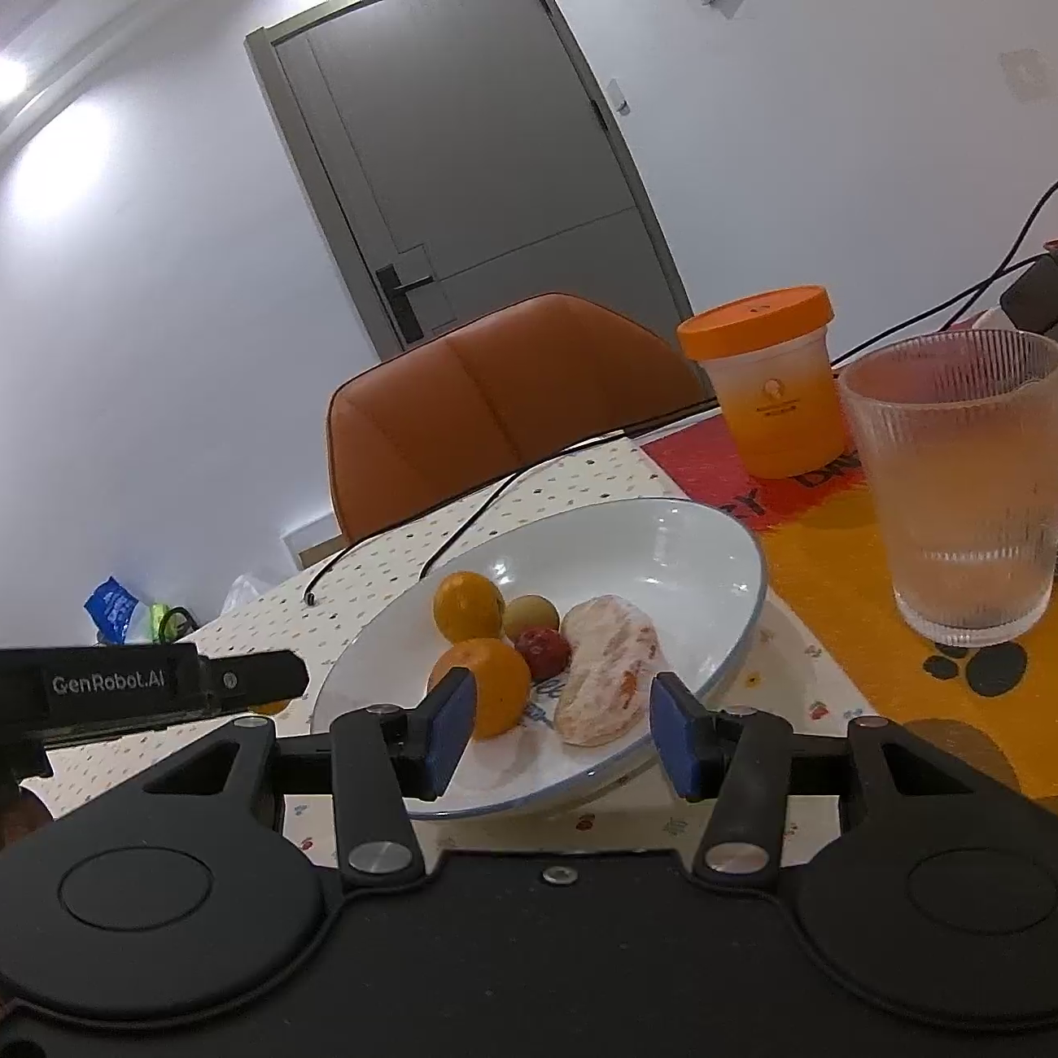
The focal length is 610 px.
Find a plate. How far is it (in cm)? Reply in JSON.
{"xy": [680, 560], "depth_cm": 28.0}
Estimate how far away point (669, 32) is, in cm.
91.3
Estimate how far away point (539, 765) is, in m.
0.220
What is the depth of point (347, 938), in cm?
4.4
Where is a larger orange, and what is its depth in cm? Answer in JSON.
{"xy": [500, 670], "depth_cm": 23.7}
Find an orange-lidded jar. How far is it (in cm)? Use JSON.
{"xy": [762, 347], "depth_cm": 32.4}
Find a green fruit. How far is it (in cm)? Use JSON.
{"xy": [531, 611], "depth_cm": 28.3}
